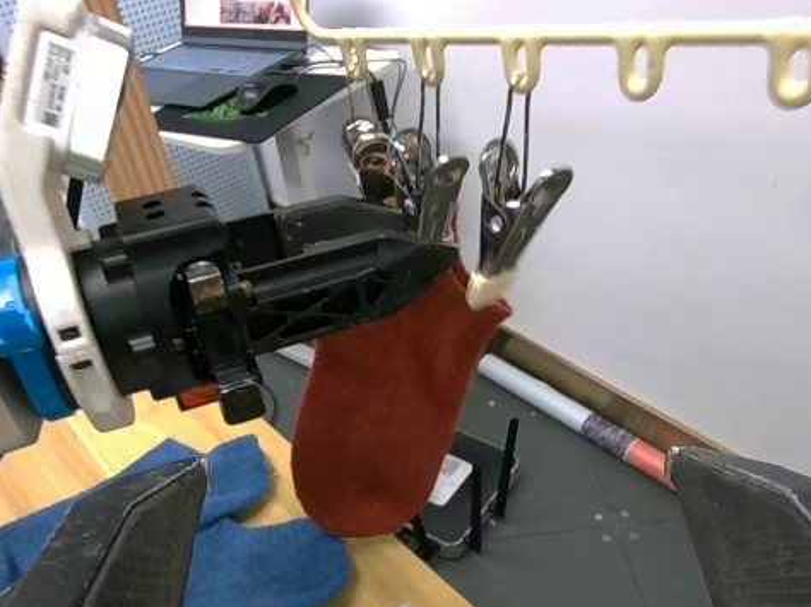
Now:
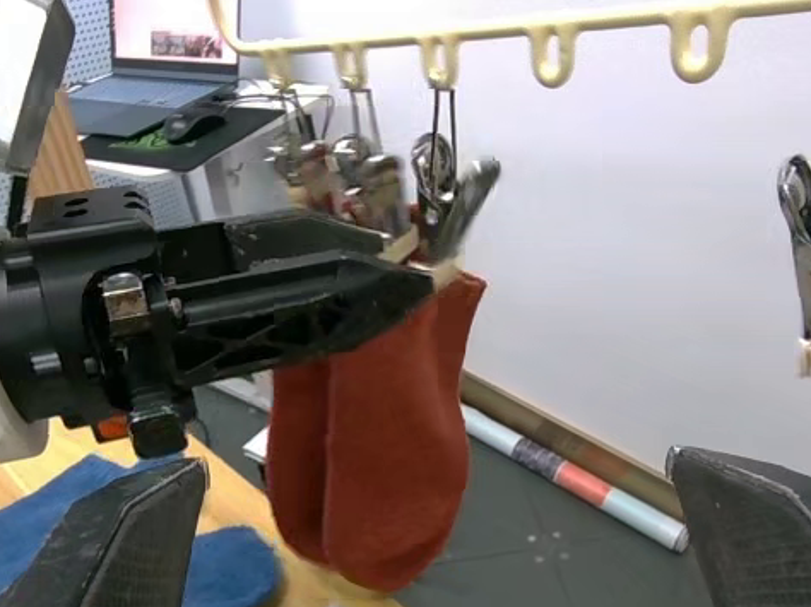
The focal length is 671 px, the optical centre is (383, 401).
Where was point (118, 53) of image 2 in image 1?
[188, 21]
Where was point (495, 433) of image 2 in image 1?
[564, 408]
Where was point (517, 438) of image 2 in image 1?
[587, 414]
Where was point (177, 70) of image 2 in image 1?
[245, 38]
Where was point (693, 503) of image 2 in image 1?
on the gripper
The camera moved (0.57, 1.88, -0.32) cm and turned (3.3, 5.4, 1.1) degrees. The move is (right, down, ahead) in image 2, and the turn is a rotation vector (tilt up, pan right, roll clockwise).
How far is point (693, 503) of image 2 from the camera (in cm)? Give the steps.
Match in image 1: it moves with the camera, so can't triangulate
Depth ≈ 10.0 cm
